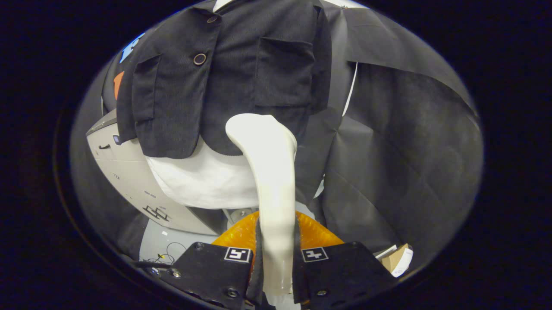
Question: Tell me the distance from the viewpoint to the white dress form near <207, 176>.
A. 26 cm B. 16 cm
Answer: A.

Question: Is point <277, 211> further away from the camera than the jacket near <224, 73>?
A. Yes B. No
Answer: B.

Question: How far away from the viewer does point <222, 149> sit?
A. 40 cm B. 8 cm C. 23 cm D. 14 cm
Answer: C.

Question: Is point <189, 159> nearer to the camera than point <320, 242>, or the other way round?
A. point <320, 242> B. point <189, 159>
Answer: A.

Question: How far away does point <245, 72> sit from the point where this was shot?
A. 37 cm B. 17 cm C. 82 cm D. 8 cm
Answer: B.

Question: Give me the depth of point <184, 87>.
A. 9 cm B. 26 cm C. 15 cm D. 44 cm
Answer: C.

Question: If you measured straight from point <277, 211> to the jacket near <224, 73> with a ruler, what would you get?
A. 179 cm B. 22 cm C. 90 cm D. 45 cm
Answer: B.

